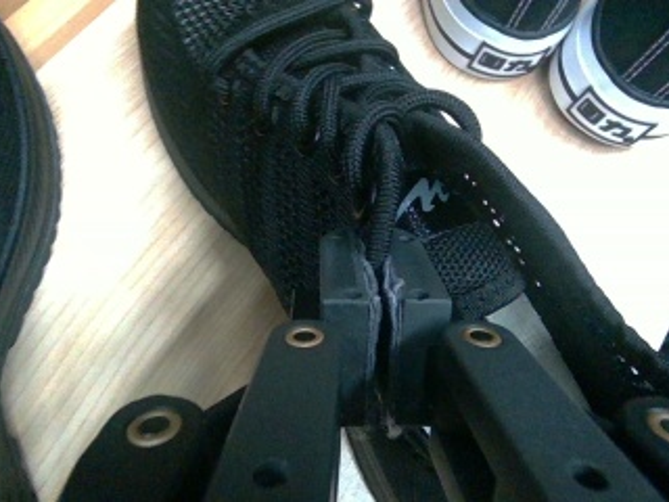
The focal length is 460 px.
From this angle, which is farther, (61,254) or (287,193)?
(61,254)

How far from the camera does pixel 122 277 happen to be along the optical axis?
186 mm

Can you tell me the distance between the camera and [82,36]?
0.697 ft

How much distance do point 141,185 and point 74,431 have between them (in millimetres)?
103

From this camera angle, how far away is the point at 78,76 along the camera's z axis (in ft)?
0.68

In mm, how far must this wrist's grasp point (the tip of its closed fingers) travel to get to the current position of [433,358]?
37

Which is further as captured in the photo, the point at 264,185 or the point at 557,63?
the point at 557,63

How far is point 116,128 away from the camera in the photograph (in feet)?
0.67

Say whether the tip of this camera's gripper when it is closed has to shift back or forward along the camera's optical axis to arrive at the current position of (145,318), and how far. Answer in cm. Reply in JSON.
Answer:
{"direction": "forward", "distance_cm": 6.9}

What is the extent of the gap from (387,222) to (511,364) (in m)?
0.04

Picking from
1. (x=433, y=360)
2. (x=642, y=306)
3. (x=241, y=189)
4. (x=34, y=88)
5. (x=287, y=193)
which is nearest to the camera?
(x=433, y=360)

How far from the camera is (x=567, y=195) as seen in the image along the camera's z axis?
0.21 m

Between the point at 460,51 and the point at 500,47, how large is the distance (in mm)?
19

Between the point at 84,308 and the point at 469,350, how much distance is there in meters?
0.17

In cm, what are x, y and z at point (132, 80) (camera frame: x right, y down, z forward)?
(-9.5, -8.0, 21.0)

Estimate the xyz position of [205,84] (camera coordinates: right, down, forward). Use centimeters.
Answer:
(-4.5, -5.8, 15.6)

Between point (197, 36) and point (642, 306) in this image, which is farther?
point (642, 306)

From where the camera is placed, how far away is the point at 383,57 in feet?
0.45

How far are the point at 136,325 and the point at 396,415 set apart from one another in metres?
0.13

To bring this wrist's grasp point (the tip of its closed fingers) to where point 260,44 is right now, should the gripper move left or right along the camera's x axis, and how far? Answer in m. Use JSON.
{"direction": "left", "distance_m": 0.032}

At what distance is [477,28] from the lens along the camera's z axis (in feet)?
0.66

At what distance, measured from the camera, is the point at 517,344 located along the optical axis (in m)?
0.07

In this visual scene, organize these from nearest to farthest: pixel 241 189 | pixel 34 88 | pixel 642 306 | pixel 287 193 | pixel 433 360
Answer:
pixel 433 360 < pixel 287 193 < pixel 241 189 < pixel 34 88 < pixel 642 306

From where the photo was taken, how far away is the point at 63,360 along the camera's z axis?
0.18 metres

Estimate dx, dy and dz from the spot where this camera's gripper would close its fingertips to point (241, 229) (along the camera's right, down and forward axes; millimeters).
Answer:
(-42, -16, 54)

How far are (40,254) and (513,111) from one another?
22.1 cm

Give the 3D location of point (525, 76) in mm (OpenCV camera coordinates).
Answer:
(97, -88, 230)
